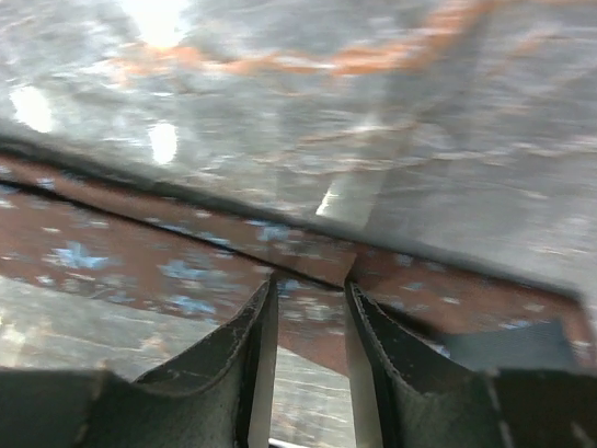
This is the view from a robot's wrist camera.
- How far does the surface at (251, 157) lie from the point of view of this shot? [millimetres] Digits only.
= 120
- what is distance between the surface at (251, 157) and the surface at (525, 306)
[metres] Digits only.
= 0.098
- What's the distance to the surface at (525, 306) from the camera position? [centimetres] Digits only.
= 13.3
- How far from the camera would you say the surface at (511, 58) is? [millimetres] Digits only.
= 86
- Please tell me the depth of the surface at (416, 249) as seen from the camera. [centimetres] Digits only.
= 13.3
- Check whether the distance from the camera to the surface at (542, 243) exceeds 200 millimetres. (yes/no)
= No.
